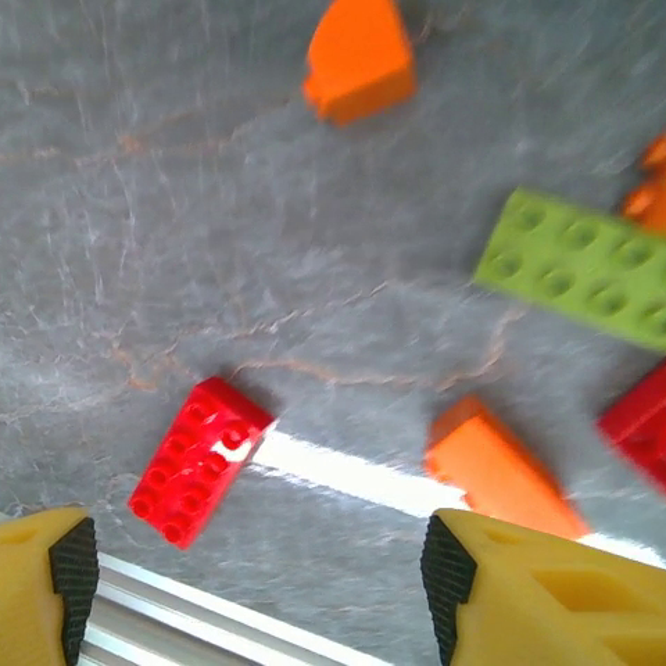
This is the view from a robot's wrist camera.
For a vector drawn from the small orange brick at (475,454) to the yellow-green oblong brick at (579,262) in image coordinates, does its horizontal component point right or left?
right

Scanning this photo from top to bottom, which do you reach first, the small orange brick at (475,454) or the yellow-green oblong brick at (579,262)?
the yellow-green oblong brick

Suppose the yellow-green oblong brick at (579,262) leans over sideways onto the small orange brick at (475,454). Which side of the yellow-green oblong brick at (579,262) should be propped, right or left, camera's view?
left

